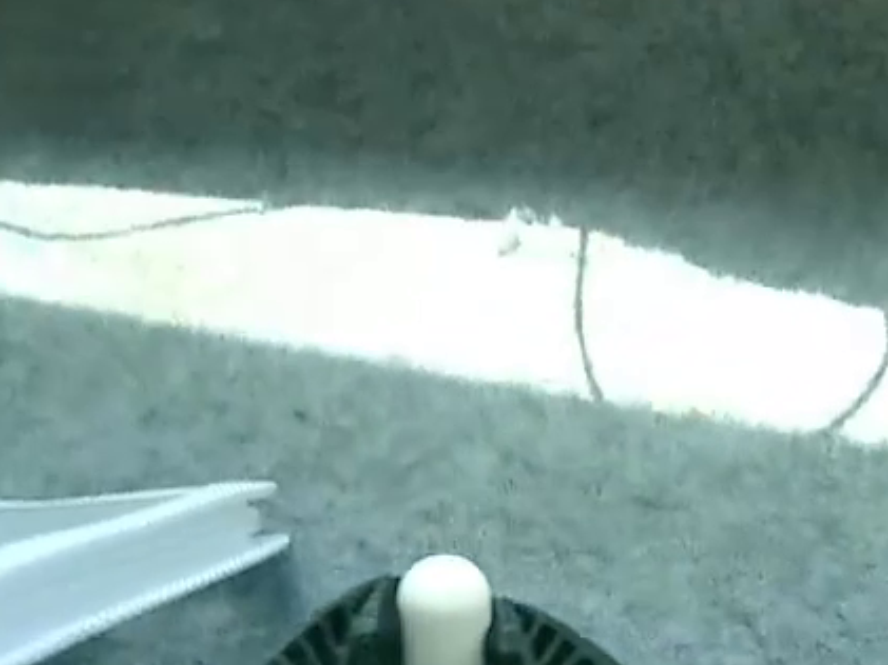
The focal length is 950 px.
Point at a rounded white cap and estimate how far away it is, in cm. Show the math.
Location: (444, 628)
Endpoints: (402, 632), (490, 623)
Apparent size = √((490 − 402)² + (632 − 623)²) = 88 px
Physical size ≈ 1.1 cm
Depth = focal length × physical size ÷ apparent size = 950 × 1.1 ÷ 88 = 11.9 cm
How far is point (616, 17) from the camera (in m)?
0.36
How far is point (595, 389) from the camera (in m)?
0.29
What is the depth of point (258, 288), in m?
0.33
